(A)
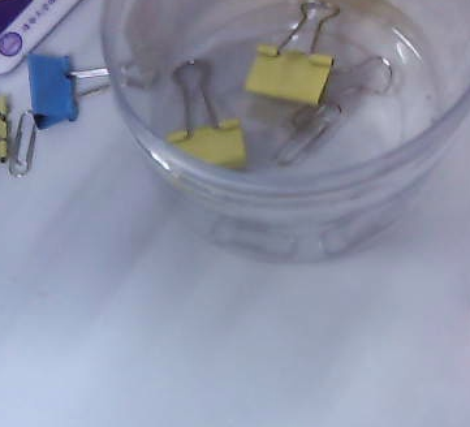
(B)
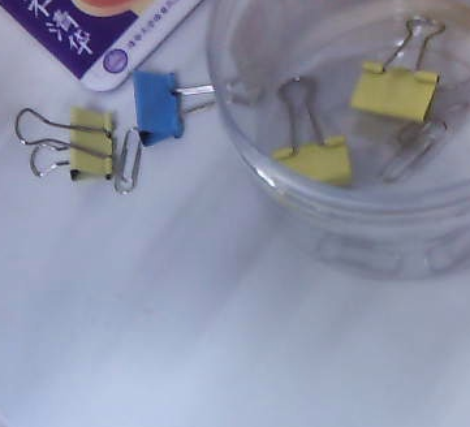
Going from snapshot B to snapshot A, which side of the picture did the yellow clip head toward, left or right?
left
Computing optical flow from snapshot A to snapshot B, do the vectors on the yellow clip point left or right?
right
